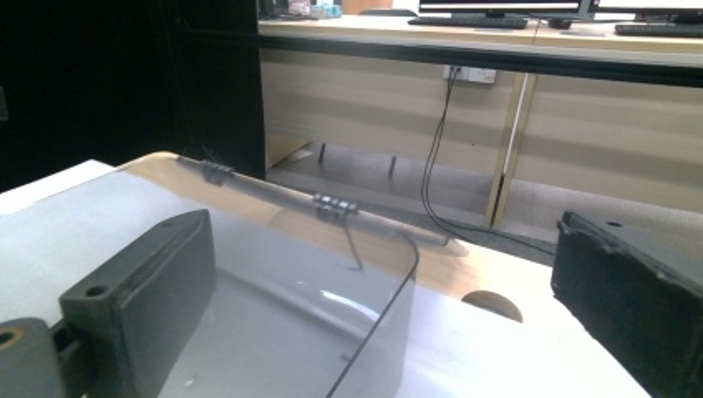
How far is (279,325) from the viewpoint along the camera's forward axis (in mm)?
260

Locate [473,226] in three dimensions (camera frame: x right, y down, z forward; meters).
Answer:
(0.512, 0.117, 1.505)

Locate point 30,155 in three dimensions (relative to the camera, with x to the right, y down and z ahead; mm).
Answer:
(-924, -125, 1033)

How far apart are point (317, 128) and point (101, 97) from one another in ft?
2.635

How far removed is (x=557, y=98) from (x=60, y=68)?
152.3 centimetres

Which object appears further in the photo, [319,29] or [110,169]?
[319,29]

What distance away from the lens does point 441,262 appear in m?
0.347

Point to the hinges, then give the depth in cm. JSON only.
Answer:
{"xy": [332, 204], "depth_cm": 22.0}

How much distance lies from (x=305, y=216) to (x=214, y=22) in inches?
47.07

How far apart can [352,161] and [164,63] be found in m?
1.041

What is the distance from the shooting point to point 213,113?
1.395m

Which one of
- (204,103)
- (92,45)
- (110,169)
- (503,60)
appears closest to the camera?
(110,169)

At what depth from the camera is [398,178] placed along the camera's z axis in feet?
6.099

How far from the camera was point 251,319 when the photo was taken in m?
0.265

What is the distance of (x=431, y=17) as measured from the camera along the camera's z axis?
148.6 centimetres

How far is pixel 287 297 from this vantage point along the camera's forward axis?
28.3 centimetres

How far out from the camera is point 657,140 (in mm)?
1086

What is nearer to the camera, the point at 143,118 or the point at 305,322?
the point at 305,322
